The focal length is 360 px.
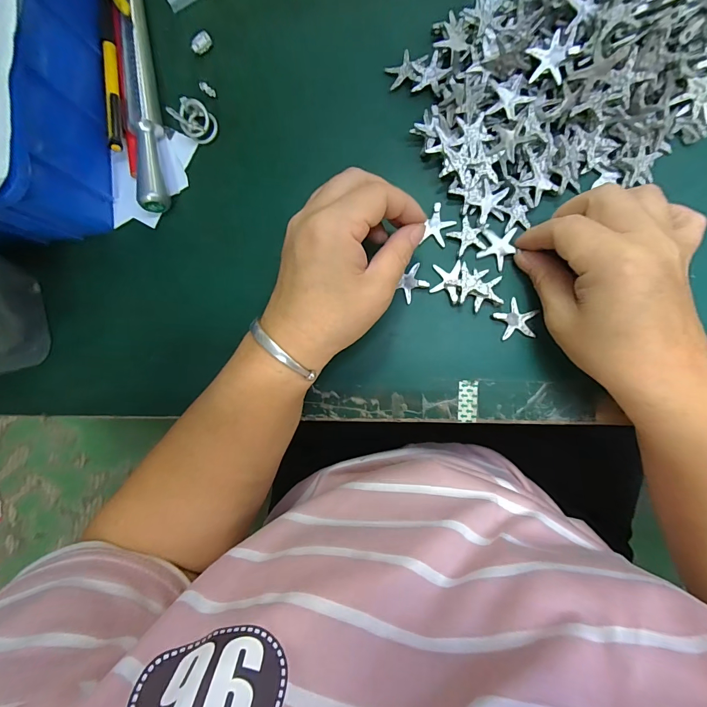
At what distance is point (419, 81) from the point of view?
256 millimetres

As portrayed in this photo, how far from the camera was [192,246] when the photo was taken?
0.916 feet

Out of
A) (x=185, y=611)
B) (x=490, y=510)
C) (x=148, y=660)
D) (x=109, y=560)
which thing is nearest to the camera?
(x=148, y=660)

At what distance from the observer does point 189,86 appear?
27.6cm

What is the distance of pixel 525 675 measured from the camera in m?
0.151

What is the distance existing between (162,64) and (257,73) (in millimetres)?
76

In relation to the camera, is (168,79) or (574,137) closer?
(574,137)

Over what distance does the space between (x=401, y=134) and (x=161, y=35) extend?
205 mm

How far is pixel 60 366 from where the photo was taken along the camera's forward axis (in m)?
0.290

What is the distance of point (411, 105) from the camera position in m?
0.263

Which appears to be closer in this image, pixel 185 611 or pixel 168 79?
pixel 185 611

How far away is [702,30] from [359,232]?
23.4 cm

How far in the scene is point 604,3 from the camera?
21.7 centimetres

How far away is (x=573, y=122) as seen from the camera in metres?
0.245

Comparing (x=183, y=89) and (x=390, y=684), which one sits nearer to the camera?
(x=390, y=684)

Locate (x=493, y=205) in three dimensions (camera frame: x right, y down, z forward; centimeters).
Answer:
(9.5, -10.1, 24.9)

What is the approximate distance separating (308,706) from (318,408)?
0.157 meters

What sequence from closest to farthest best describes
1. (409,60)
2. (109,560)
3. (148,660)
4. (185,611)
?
(148,660)
(185,611)
(109,560)
(409,60)

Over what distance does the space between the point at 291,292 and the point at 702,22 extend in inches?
11.05

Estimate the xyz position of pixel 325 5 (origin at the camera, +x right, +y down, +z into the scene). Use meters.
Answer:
(-0.021, -0.261, 0.272)

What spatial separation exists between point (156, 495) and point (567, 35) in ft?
1.241

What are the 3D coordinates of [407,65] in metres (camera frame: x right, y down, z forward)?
(0.038, -0.204, 0.258)

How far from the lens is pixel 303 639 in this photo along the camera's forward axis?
15.0 centimetres
